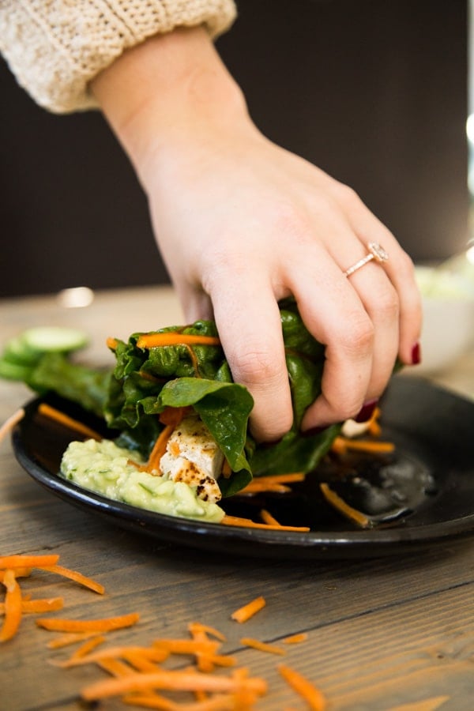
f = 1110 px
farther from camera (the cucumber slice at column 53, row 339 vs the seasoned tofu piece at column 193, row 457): the cucumber slice
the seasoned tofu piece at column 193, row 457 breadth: 22 mm
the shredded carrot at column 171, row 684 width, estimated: 5 mm
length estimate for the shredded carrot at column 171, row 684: 52 mm
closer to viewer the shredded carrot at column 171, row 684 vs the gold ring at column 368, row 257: the shredded carrot
